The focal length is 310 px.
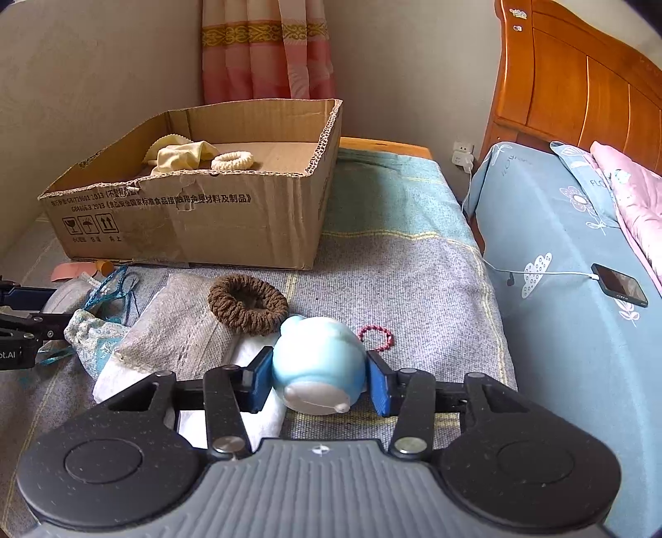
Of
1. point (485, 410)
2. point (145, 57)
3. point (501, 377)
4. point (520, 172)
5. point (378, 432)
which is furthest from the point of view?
point (520, 172)

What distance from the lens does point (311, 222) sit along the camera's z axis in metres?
0.190

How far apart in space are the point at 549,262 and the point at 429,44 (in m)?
0.880

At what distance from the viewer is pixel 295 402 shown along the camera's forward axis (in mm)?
119

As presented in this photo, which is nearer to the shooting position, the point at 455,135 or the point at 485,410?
the point at 485,410

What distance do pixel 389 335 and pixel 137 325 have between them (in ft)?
0.502

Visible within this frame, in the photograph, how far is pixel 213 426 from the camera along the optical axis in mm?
64

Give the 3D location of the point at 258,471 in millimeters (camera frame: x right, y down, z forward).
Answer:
(-12, 35, 49)

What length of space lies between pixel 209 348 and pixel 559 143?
120.7cm

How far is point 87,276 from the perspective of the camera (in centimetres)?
20.6

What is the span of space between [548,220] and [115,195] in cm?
75.2

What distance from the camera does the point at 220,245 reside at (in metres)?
0.206

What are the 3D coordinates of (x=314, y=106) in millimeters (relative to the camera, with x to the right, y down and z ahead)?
(-8, -225, 345)

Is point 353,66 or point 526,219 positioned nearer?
point 526,219

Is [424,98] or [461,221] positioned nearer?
[461,221]

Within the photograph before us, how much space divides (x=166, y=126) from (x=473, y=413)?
0.472 metres

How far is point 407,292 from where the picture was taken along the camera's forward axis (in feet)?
0.680

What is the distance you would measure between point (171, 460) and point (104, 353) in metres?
0.141

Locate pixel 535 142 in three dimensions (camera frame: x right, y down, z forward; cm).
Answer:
(75.8, -50.3, 80.9)

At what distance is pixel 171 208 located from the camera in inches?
7.28

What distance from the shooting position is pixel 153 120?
332 millimetres

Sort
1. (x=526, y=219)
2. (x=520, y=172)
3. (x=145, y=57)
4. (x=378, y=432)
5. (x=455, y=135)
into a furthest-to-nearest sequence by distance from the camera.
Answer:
(x=455, y=135), (x=520, y=172), (x=526, y=219), (x=145, y=57), (x=378, y=432)

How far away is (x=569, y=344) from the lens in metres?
0.413
